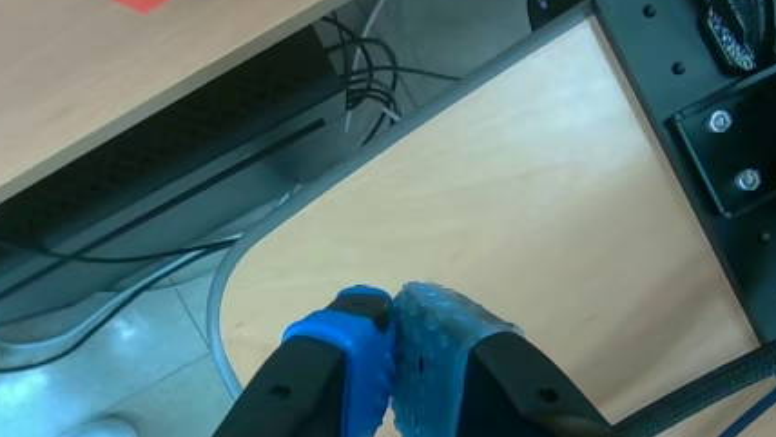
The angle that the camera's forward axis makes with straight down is 3°.
